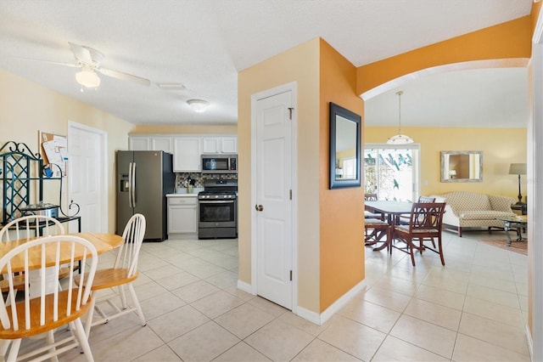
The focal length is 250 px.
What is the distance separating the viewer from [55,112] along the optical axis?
133 inches

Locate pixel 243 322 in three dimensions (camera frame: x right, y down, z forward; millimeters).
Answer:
(-234, 1197, 2141)

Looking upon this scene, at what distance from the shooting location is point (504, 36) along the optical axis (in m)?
1.86

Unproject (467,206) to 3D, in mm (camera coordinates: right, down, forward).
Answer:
(4332, 554, 5594)

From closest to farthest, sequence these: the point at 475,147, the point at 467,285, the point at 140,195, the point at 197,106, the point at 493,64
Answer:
1. the point at 493,64
2. the point at 467,285
3. the point at 197,106
4. the point at 140,195
5. the point at 475,147

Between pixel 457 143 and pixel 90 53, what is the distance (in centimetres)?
709

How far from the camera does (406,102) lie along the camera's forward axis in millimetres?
4223

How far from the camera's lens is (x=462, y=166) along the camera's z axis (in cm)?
597

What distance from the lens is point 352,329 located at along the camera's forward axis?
204 centimetres

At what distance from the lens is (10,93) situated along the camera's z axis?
277 centimetres

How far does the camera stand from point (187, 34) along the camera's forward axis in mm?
2098

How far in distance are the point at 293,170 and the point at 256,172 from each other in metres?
0.48

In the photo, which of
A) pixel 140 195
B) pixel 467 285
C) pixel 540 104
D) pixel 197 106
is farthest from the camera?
pixel 140 195

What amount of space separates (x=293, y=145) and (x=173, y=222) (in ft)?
11.7

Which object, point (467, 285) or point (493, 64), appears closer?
point (493, 64)

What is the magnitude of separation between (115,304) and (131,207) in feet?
8.54

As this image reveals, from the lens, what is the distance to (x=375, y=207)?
4.14 m

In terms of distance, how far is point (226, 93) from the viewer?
3.53 meters

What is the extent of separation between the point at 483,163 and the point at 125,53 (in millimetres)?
7378

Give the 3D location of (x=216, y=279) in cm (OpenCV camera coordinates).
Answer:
(-65, 118, 300)

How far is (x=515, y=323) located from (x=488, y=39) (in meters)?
2.29

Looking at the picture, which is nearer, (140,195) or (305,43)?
(305,43)

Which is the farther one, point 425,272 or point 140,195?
point 140,195
